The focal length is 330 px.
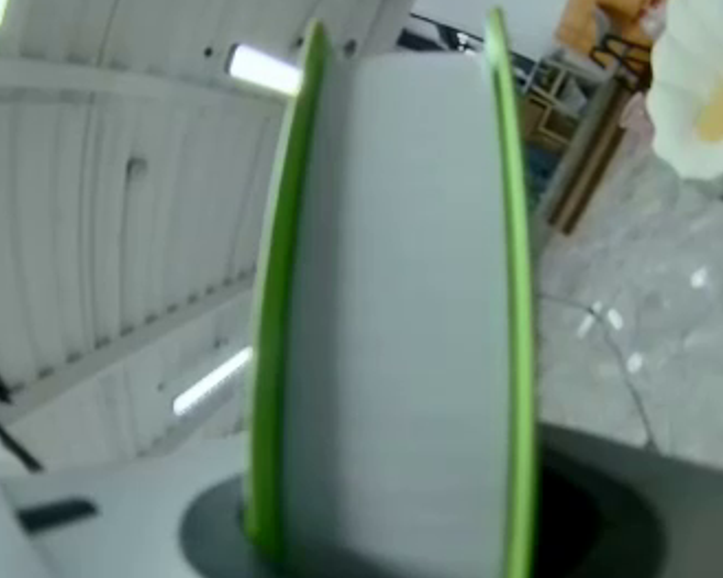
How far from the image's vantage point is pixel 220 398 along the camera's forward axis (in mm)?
4300

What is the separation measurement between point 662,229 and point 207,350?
399.8cm

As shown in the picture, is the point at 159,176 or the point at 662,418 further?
the point at 159,176

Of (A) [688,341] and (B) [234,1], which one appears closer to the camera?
(A) [688,341]

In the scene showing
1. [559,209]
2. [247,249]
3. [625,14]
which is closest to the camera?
[625,14]

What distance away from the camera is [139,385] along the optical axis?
2712 millimetres

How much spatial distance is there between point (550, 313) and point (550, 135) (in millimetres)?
2140

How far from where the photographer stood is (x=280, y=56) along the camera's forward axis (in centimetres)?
216.3

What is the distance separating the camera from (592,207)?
87.64 inches

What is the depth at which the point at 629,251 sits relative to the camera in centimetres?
139.5

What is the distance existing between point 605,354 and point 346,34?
10.881ft

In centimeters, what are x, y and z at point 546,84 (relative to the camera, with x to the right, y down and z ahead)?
(196.5, -222.3, 283.5)

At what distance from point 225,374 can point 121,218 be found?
2218 millimetres

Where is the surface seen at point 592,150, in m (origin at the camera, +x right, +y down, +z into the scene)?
(2.080, -1.243, 2.394)

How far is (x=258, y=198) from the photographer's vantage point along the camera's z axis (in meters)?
3.023

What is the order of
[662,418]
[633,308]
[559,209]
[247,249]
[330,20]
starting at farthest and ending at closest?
[247,249], [559,209], [330,20], [633,308], [662,418]

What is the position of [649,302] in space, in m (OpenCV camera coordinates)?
(1.192, 0.087, 1.081)

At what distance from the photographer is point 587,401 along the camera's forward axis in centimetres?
125.0

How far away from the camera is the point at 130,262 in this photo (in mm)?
2078

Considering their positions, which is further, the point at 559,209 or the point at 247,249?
the point at 247,249

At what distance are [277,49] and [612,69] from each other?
2467 millimetres

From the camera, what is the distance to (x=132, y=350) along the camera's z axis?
2285mm

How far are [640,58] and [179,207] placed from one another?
3.709 metres
